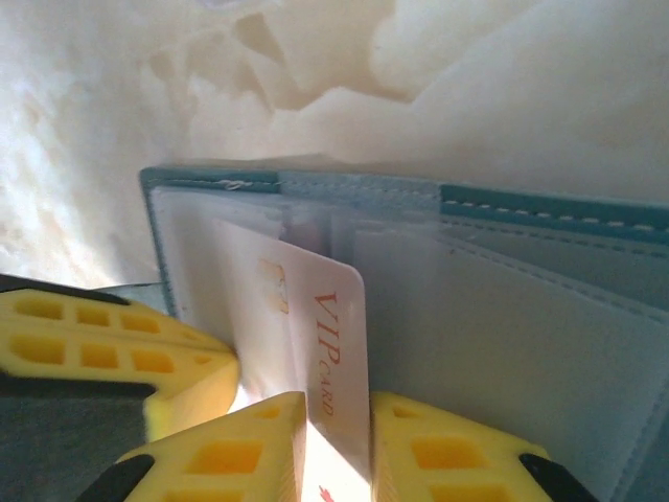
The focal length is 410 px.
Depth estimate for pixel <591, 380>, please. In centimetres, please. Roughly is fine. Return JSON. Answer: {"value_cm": 7}
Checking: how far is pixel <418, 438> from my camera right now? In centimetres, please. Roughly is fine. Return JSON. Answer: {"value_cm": 7}
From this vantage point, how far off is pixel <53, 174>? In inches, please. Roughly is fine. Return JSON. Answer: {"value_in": 7}
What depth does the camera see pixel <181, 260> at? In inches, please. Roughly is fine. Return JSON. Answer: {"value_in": 5}
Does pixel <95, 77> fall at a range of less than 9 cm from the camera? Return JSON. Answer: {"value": false}
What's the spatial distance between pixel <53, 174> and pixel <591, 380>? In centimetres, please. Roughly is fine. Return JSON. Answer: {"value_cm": 20}
